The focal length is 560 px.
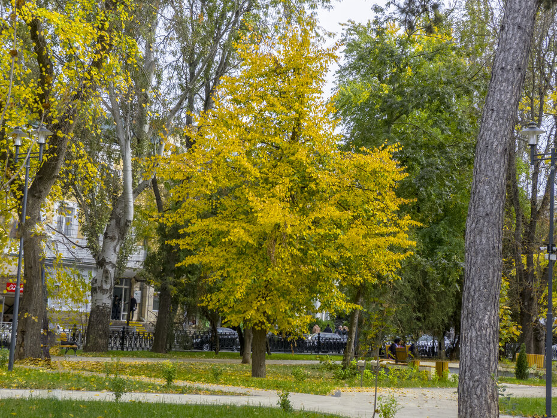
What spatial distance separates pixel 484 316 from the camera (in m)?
7.20

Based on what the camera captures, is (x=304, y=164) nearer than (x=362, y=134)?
Yes

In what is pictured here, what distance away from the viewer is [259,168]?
14.9 metres

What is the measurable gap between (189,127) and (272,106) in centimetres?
316

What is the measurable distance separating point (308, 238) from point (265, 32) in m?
9.72

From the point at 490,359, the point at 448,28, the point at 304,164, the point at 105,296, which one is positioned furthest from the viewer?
the point at 105,296

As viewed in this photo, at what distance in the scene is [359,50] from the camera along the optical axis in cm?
2489

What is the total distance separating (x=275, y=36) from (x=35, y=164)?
27.4 ft

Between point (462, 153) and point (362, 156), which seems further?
point (462, 153)

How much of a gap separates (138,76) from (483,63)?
542 inches

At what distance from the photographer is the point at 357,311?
758 inches

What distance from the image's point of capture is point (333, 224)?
1477cm

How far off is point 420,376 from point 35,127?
1400cm

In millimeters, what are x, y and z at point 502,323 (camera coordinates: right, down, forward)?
(7395, 3761, 18666)

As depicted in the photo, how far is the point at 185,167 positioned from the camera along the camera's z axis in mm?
14696

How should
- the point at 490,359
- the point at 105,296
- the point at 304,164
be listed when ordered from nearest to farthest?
the point at 490,359 → the point at 304,164 → the point at 105,296

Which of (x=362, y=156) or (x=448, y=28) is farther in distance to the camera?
(x=362, y=156)

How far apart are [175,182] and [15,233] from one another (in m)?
20.3

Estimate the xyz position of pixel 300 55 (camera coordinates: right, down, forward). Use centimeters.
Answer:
(60, -411, 1503)

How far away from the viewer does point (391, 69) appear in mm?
22839

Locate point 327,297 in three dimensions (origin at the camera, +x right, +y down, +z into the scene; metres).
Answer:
(1.28, 2.33, 14.77)

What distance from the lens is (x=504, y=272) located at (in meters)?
21.9

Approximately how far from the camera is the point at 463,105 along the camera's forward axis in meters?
22.8
